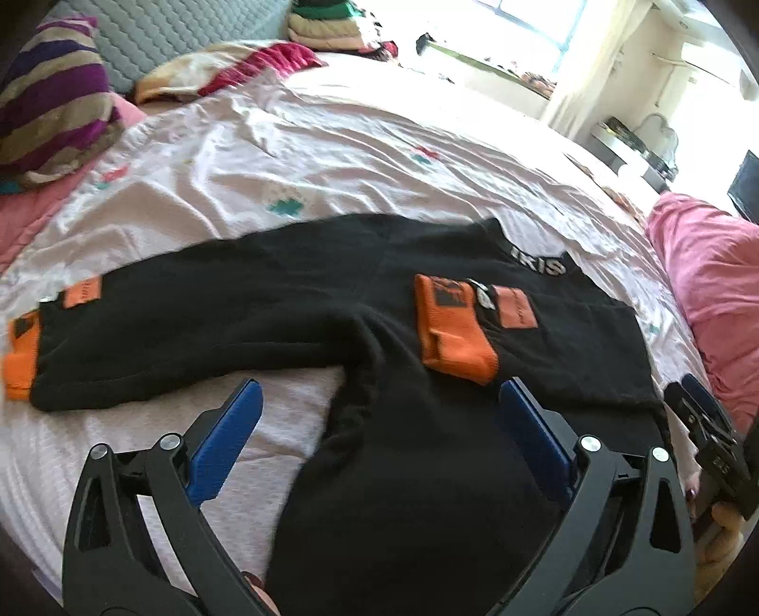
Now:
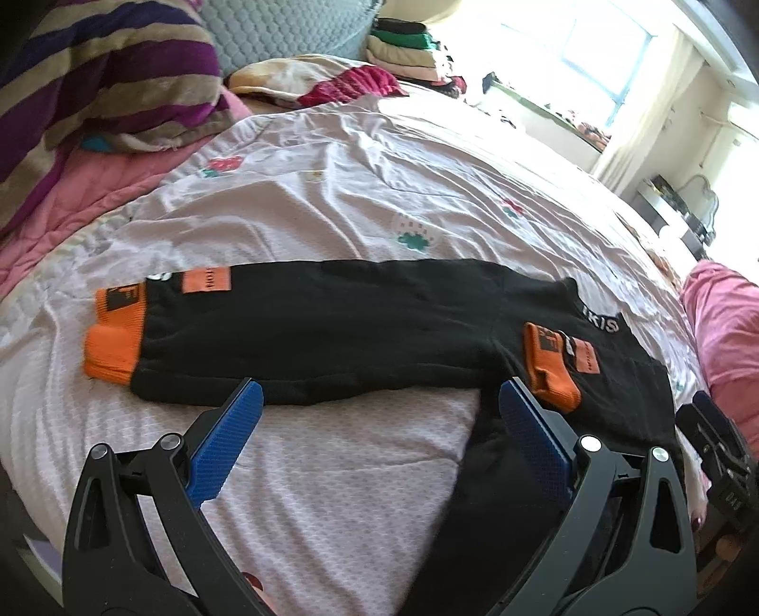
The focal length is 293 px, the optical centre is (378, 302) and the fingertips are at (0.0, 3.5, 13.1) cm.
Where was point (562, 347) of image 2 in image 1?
[473, 299]
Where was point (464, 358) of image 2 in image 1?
[312, 331]
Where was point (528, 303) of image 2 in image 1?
[427, 253]
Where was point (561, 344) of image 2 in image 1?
[472, 296]
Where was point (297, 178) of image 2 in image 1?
[168, 172]
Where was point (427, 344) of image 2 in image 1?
[271, 319]
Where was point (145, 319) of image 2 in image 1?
[39, 340]
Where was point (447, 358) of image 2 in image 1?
[291, 333]
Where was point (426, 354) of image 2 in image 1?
[268, 330]
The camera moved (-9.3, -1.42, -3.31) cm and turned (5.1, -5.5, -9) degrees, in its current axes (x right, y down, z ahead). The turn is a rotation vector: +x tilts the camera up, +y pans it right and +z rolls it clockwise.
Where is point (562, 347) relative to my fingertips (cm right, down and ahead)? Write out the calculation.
In image 1: (473, 299)
Lens distortion: too large to triangulate
Depth ≈ 26.1 cm
Right of the camera ≈ 19.3 cm
Down from the camera ≈ 4.7 cm
From the fingertips = (right, down, depth) - fingertips = (19.3, 4.7, 26.1) - (0.0, 3.5, 13.1) = (19.3, 1.2, 13.0) cm
If I closed now, would that point be between the fingertips? no
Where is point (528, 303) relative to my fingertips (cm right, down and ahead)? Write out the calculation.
In image 1: (427, 253)
Lens distortion: too large to triangulate
Depth ≈ 29.7 cm
Right of the camera ≈ 16.7 cm
Down from the camera ≈ 0.2 cm
From the fingertips = (right, down, depth) - fingertips = (16.7, 0.2, 29.7) - (0.0, 3.5, 13.1) = (16.7, -3.3, 16.6) cm
If I closed now, would that point be between the fingertips? no
